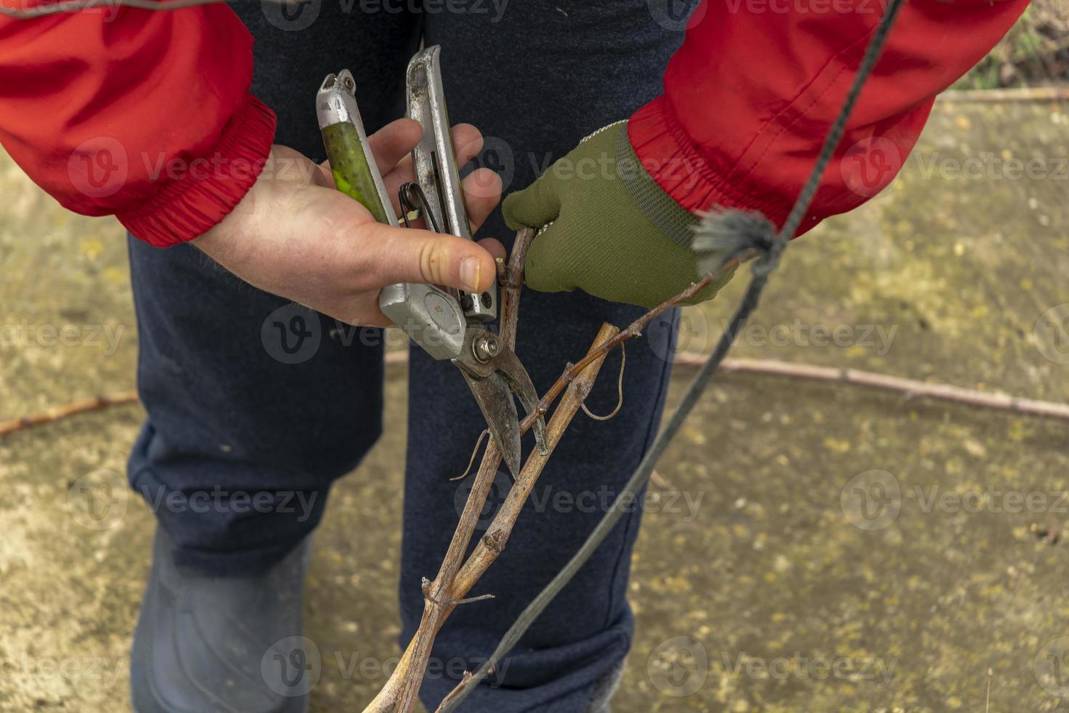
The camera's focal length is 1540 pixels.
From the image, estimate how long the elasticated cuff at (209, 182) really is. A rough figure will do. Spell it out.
Eight centimetres.
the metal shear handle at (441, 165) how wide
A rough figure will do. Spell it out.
Two centimetres.
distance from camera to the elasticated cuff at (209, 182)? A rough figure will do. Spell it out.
Seventy-one centimetres.
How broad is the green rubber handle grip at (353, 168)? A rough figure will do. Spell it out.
Two centimetres.
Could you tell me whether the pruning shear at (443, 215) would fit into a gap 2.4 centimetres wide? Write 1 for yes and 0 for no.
0
